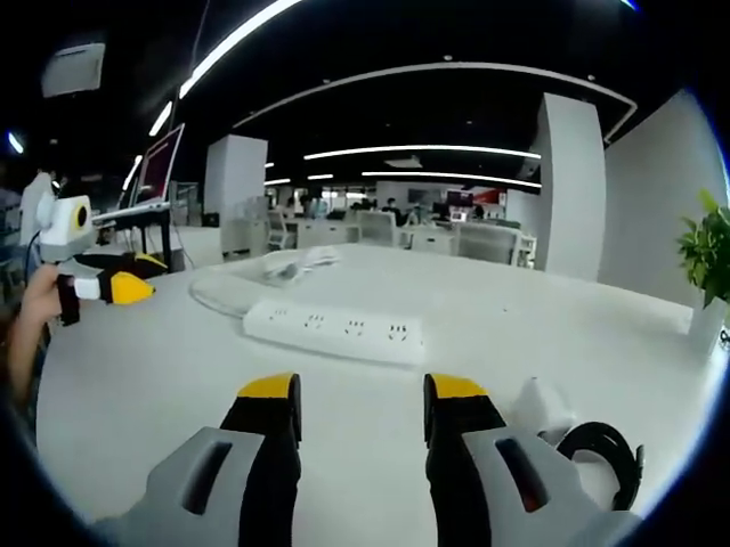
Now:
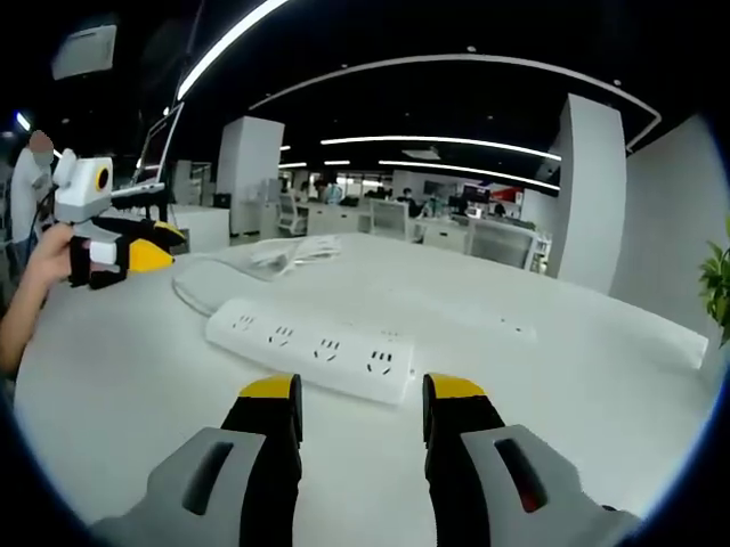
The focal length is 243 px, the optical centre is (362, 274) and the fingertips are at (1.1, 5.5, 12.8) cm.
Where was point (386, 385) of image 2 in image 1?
[403, 350]
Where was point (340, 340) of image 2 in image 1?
[364, 320]
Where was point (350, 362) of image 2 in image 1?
[374, 335]
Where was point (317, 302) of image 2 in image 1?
[331, 300]
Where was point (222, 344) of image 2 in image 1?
[260, 336]
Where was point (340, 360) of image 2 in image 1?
[366, 334]
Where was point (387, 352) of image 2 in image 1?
[402, 326]
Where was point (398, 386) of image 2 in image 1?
[413, 350]
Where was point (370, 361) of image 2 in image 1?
[390, 333]
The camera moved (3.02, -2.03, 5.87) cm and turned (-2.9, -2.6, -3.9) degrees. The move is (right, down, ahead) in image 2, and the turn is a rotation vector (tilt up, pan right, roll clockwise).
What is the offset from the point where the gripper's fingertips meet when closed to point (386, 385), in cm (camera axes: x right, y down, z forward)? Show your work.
Same point in image 1: (403, 350)
Lens distortion: too large to triangulate
Estimated depth ~ 18.1 cm
Right of the camera ~ 1.9 cm
Down from the camera ~ 9.0 cm
From the fingertips = (right, down, depth) - fingertips = (1.9, 9.0, 18.1) - (1.1, 5.5, 12.8) = (0.8, 3.5, 5.3) cm
Would the fingertips close on that exact spot? no
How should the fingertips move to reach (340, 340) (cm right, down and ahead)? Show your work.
Same point in image 1: (364, 320)
Lens distortion: small
Without the rotation = (364, 320) rotated by (2.9, 2.6, 3.9) degrees = (372, 308)
Parallax in x = 372 - 340 = 32 px
Pixels from centre = 372 - 362 = 10 px
Depth = (focal length * move right - pixels from centre * move ahead) / parallax = (243 * 3.02 - 10 * 5.87) / 32 = (733.86 - 58.7) / 32 = 675.16 / 32 = 21.1 cm
Right of the camera ~ -2.0 cm
Down from the camera ~ 5.9 cm
From the fingertips = (right, down, depth) - fingertips = (-2.0, 5.9, 21.1) - (1.1, 5.5, 12.8) = (-3.1, 0.4, 8.3) cm
Would the fingertips close on that exact spot? no
